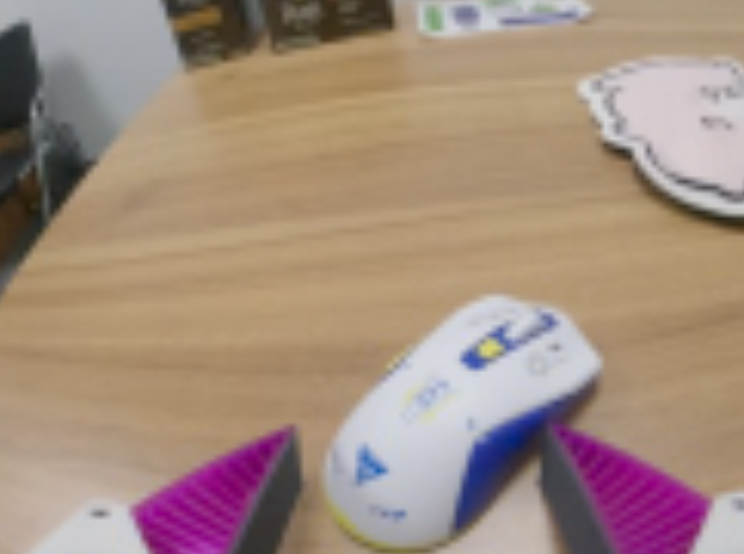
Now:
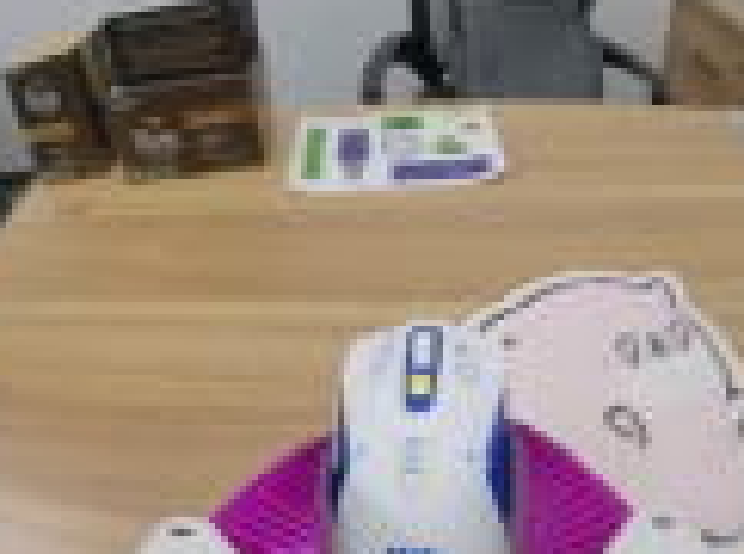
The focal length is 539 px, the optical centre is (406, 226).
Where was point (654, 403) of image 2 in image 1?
[736, 116]
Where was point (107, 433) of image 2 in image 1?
[290, 176]
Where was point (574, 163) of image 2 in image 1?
[645, 12]
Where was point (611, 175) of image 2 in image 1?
[675, 18]
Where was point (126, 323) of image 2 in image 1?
[296, 118]
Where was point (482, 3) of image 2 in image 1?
out of view
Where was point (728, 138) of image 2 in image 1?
out of view
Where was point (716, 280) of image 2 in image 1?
out of view
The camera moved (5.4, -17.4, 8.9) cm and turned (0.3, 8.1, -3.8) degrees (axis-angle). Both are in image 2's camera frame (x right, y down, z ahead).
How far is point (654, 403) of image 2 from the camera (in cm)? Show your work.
Same point in image 1: (736, 116)
Lens distortion: too large to triangulate
Depth by eye ~ 29.1 cm
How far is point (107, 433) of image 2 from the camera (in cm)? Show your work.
Same point in image 1: (290, 176)
Lens distortion: too large to triangulate
Depth by eye ~ 28.4 cm
